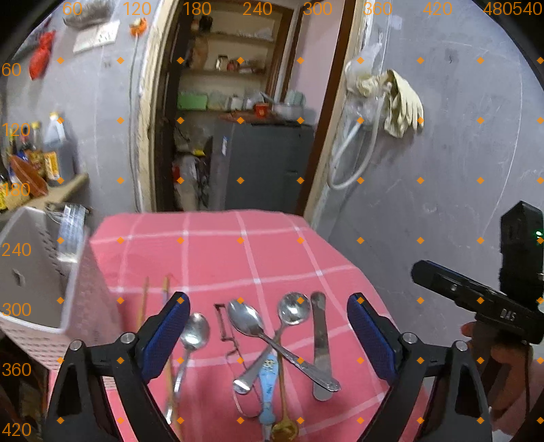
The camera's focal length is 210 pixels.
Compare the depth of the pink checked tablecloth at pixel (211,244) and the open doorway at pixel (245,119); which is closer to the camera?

the pink checked tablecloth

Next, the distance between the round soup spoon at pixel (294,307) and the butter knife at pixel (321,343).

about 2.4 inches

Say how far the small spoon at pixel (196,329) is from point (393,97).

about 31.7 inches

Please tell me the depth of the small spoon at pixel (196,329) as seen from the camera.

about 8.5 inches

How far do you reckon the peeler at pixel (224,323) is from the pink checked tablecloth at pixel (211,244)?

about 5.4 inches

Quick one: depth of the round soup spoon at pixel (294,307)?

about 10.3 inches

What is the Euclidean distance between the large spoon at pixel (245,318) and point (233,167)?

about 37.2 inches

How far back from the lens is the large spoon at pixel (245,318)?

about 9.7 inches

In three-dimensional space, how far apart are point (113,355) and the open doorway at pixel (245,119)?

about 44.7 inches

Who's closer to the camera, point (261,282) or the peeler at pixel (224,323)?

the peeler at pixel (224,323)

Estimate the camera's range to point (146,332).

about 2.8 inches

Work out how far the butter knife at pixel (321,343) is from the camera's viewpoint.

about 8.9 inches

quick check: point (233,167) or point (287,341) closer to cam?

point (287,341)

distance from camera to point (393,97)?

about 19.2 inches

